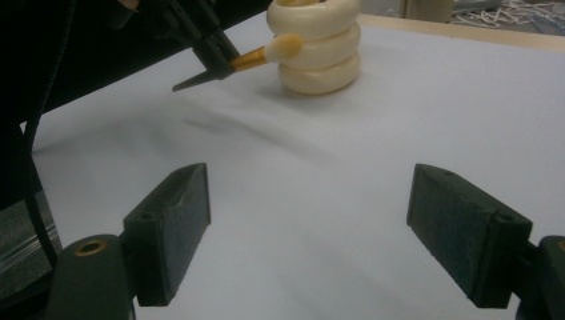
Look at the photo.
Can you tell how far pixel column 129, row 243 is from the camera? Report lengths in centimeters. Roughly 6.6cm.
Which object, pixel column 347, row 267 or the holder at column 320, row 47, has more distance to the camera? The holder at column 320, row 47.
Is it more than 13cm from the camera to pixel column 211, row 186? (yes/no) Yes.
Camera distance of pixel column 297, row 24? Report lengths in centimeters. Roughly 28.7cm.
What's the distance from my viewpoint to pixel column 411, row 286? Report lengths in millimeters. Roughly 170mm.
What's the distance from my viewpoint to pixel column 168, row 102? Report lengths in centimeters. Roughly 39.7cm.
